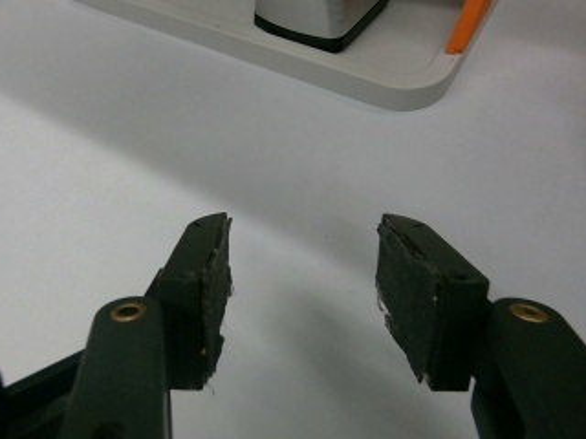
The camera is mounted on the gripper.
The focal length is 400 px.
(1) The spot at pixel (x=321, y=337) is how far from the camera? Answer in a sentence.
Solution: It's roughly 126 mm from the lens.
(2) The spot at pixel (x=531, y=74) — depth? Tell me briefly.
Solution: Around 180 mm.
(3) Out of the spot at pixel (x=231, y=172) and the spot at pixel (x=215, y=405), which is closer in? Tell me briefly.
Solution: The spot at pixel (x=215, y=405), by the look of it.
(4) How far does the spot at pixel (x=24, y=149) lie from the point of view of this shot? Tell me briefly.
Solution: Around 172 mm.
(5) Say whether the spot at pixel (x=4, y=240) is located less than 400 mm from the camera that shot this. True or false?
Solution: True
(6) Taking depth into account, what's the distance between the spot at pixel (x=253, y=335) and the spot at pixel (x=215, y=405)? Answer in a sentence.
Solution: My estimate is 23 mm.
